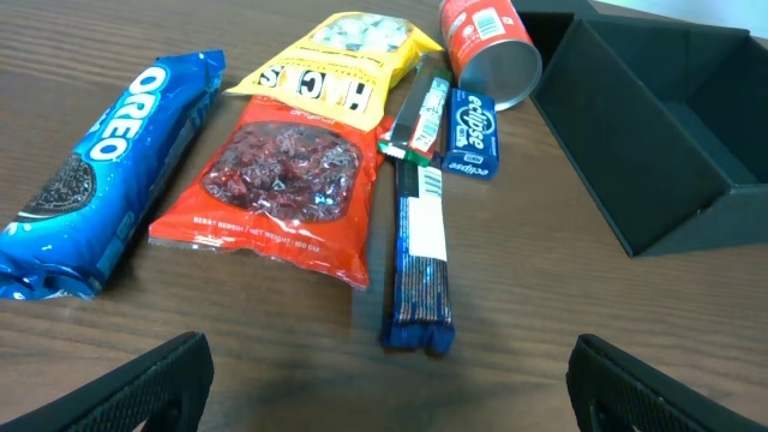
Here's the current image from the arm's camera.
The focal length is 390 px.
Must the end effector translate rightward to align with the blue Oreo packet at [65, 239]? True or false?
False
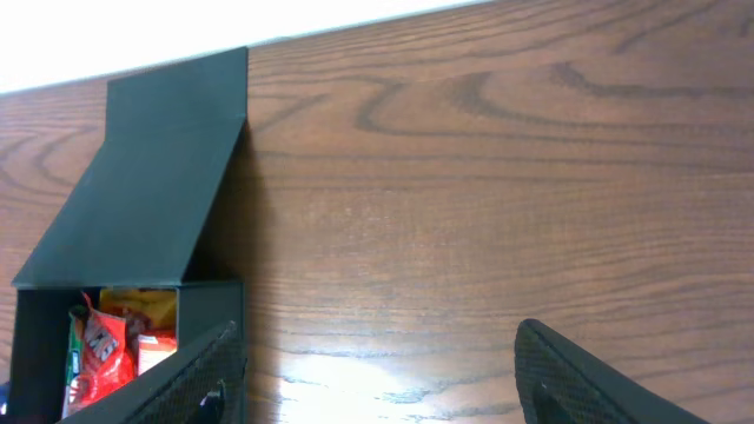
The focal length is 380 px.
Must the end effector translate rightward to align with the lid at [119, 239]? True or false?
False
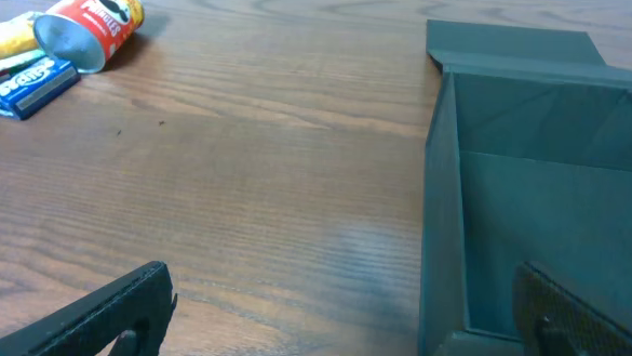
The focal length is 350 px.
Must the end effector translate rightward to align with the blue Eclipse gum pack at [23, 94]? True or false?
False
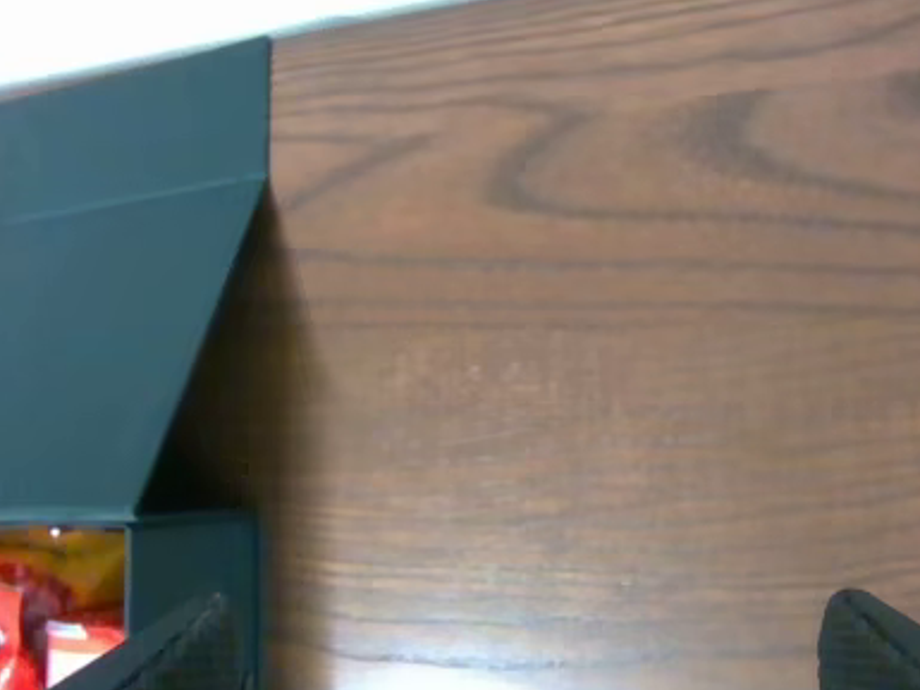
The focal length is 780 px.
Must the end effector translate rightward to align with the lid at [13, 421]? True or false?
False
